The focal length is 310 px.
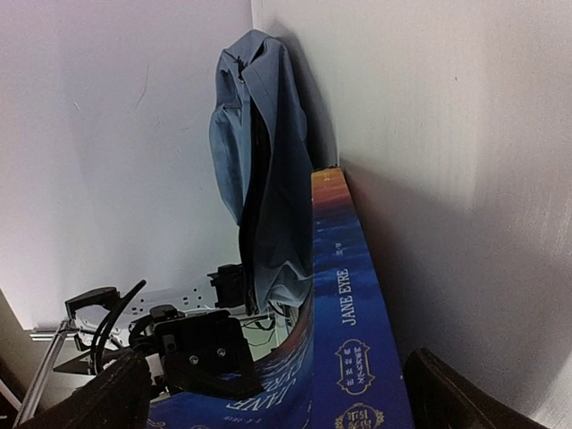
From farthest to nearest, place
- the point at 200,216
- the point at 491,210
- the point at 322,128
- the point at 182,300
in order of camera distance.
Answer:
the point at 200,216 > the point at 182,300 > the point at 322,128 > the point at 491,210

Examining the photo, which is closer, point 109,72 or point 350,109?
point 350,109

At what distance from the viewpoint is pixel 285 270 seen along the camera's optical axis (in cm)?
28.6

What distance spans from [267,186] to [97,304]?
0.454m

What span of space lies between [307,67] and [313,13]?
0.059 meters

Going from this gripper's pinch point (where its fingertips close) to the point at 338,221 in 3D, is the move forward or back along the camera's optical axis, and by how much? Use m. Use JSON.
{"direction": "forward", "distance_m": 0.073}

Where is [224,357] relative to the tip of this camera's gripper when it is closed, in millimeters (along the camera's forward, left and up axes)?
(110, 42, -51)

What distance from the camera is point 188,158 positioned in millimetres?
718

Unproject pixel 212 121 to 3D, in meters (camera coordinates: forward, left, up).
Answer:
(0.379, 0.086, 0.120)

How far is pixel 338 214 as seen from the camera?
174mm

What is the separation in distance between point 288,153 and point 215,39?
1.695ft

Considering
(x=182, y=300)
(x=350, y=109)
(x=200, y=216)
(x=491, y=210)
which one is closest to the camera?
(x=491, y=210)

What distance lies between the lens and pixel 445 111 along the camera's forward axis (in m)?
0.109

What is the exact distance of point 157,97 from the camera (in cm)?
64.6

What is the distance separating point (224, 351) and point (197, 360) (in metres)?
0.022

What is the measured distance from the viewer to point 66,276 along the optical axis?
2.506 ft

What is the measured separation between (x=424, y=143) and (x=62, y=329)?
1.112m

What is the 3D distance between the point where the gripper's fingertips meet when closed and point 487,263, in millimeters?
83

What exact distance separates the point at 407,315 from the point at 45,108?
0.847 m

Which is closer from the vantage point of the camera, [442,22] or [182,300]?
[442,22]

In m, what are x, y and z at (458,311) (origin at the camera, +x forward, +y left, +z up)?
(0.117, -0.080, -0.043)

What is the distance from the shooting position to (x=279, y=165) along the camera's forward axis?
0.893 feet

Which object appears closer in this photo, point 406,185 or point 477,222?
point 477,222

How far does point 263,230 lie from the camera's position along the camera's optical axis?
0.262 meters

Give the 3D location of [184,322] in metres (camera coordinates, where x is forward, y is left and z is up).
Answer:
(0.224, 0.074, -0.084)

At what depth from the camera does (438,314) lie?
0.435 feet

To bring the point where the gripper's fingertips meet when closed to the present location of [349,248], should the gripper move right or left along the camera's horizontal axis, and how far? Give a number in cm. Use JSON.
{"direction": "right", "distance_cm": 3.0}
